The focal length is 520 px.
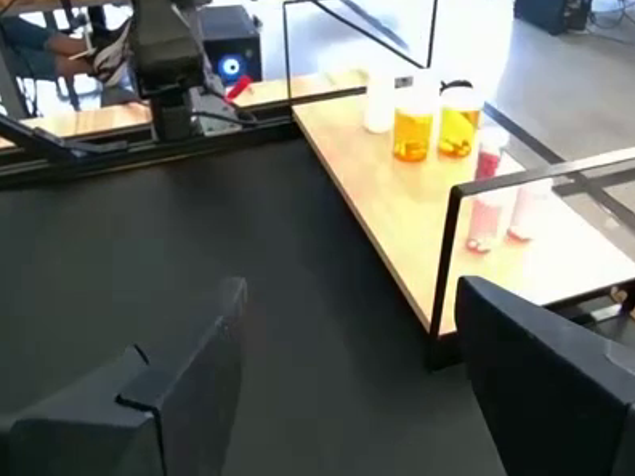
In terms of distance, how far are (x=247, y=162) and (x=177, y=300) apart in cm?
24.2

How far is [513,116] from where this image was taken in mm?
2482

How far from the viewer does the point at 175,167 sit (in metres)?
0.67

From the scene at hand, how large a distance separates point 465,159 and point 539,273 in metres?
0.18

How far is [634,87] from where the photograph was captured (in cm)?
267.2

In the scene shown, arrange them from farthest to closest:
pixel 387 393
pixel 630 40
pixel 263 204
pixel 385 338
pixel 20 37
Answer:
1. pixel 630 40
2. pixel 20 37
3. pixel 263 204
4. pixel 385 338
5. pixel 387 393

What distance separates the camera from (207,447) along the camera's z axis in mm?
80

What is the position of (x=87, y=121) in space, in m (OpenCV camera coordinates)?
(-0.337, -0.171, 0.754)

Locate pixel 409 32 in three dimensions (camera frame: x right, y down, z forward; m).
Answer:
(0.556, -1.240, 3.110)

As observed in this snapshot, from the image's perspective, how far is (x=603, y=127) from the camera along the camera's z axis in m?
2.37

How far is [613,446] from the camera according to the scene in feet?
0.20

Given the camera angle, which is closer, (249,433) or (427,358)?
(249,433)

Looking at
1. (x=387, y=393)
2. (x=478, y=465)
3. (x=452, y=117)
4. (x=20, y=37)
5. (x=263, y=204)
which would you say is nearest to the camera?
(x=478, y=465)

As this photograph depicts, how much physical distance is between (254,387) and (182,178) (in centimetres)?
32.1

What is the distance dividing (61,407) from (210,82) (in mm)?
706

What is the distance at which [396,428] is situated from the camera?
38.5cm

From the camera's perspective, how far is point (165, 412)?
0.06m

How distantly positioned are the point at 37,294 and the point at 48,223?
11.4 cm

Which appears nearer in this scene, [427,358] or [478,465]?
[478,465]

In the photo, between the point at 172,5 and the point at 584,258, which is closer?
the point at 584,258

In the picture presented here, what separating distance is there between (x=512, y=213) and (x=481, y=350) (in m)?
0.44

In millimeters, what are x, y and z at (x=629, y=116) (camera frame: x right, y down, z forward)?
(1481, -579, 2457)

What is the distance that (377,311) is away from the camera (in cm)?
47.0
